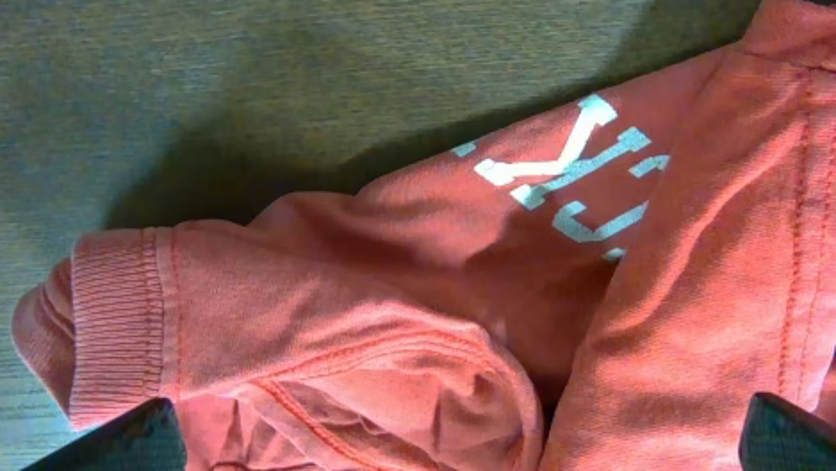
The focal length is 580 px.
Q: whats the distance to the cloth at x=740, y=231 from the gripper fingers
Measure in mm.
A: 93
